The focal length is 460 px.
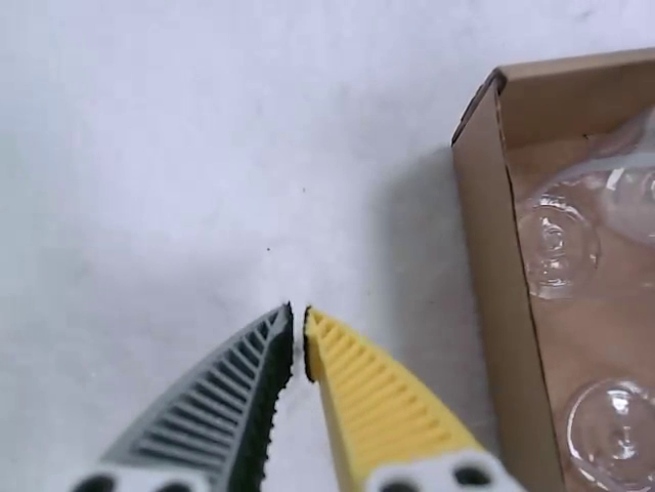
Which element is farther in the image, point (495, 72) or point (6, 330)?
point (6, 330)

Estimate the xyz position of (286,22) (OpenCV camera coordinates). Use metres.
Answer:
(-0.017, -0.089, 0.183)

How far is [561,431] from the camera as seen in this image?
156 mm

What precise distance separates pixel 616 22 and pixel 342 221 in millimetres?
137

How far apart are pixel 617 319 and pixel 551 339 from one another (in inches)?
0.99

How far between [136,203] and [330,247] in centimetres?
7.3

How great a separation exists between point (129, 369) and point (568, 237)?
16.2 centimetres

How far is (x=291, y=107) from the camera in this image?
0.581 ft

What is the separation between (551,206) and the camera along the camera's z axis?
167mm

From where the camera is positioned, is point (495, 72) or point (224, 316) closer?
point (495, 72)

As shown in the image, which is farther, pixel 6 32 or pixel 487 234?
pixel 6 32

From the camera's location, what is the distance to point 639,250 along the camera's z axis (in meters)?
0.166

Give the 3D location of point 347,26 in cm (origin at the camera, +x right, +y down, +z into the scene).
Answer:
(0.7, -8.7, 18.3)

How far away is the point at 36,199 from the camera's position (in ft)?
0.561

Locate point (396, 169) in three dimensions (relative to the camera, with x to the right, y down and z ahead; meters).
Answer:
(0.025, -0.029, 0.173)

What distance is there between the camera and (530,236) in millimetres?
165

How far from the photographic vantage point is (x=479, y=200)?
0.148m

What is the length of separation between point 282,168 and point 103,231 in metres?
0.069

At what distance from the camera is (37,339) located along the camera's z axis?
16.2 cm

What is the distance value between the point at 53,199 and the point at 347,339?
127 mm

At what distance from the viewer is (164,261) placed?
16.7cm
